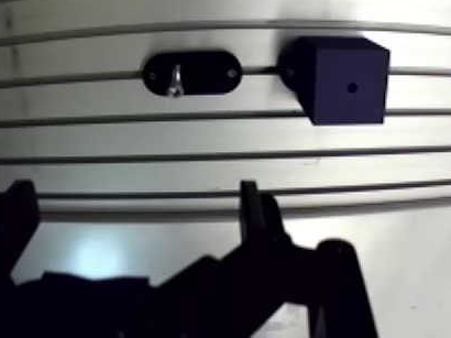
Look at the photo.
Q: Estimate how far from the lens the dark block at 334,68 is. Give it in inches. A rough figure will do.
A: Roughly 15 in.
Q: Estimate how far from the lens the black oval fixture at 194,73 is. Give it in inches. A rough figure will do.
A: Roughly 17 in.
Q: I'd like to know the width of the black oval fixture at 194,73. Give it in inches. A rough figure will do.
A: I'd put it at 2 in.
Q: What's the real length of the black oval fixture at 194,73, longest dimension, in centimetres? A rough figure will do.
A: Looks like 10 cm.
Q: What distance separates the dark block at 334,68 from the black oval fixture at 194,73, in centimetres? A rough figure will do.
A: Roughly 14 cm in a straight line.
